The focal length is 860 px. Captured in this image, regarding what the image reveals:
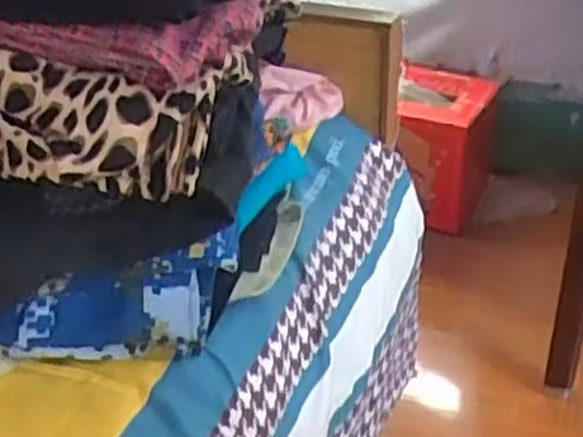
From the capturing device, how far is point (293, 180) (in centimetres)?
89.4

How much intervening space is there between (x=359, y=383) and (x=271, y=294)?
0.151 m

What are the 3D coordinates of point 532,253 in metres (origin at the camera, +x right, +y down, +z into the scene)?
(0.497, 0.073, 1.730)

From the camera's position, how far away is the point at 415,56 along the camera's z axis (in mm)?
1886

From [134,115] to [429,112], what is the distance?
1150mm

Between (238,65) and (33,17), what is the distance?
0.142m

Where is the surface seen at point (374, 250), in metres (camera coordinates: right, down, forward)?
(0.088, 0.034, 0.900)

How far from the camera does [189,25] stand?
577mm

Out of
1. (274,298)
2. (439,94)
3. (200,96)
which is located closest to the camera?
(200,96)

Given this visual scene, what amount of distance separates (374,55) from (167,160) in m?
0.421

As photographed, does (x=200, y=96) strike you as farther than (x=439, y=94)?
No

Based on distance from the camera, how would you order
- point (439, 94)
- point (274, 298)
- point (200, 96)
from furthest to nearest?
point (439, 94), point (274, 298), point (200, 96)

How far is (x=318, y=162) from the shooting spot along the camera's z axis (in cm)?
94.3

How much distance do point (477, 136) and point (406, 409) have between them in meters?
0.633

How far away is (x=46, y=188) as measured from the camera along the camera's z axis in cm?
58.1

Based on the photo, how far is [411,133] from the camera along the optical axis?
1.656m

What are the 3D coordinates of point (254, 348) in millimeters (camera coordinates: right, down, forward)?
(-32, 114, 743)

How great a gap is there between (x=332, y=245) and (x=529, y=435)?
66.2 cm

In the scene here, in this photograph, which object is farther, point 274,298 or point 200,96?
point 274,298

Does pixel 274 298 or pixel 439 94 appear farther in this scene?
pixel 439 94

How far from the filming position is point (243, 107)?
696 millimetres

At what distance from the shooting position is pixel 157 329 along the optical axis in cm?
65.2

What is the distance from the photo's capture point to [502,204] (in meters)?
1.797
